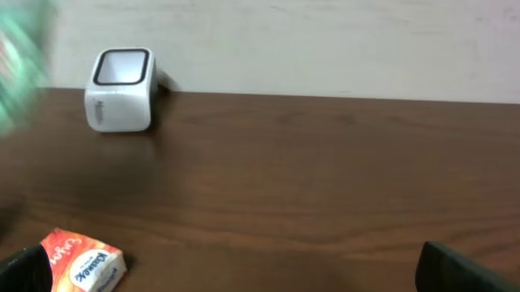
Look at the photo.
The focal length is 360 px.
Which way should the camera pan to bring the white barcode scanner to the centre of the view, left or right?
left

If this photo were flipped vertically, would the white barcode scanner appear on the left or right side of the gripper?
left

